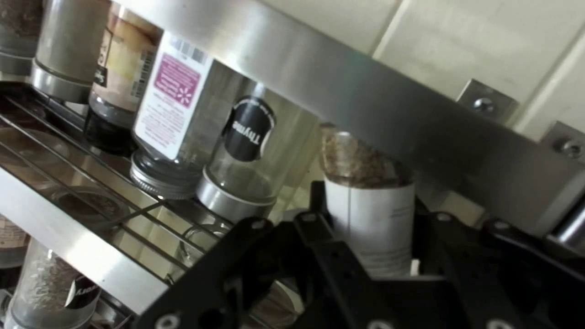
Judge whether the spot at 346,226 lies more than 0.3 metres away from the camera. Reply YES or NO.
NO.
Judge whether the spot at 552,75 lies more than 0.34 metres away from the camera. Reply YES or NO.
NO.
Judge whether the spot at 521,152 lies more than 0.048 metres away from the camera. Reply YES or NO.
YES.
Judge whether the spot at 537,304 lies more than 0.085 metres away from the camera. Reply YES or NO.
YES.
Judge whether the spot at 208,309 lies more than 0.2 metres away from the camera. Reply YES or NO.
NO.
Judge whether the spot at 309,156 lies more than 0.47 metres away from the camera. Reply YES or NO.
NO.
